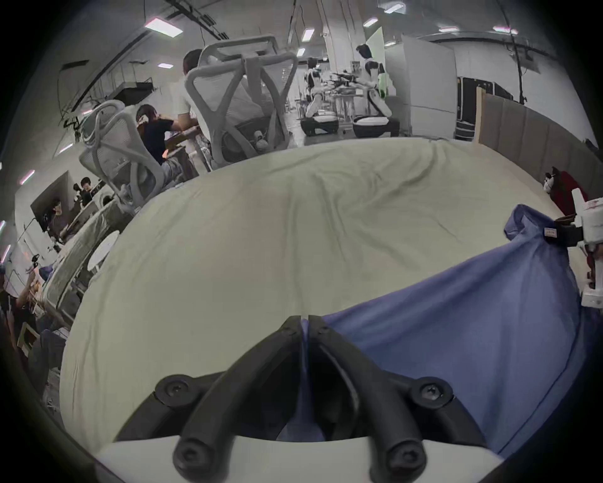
distance from point (416, 224) to point (392, 104) (cm) = 350.6
point (200, 104) camera depth (cm) = 53.5
d(point (426, 196), point (200, 104)) (cm) = 88.2
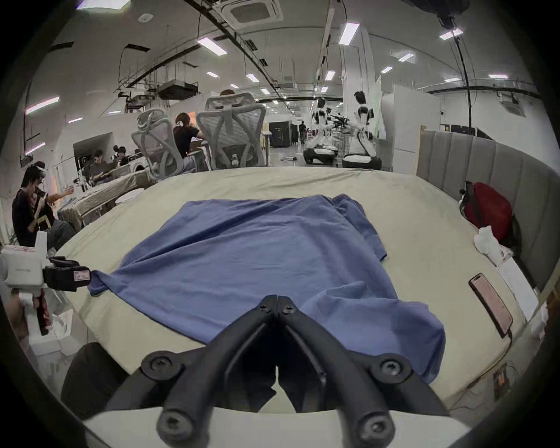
distance from point (162, 349) to point (330, 287) (cm) = 26.1
point (204, 86) camera depth (cm) = 496.0
d(point (196, 168), point (204, 86)) (cm) = 668.7
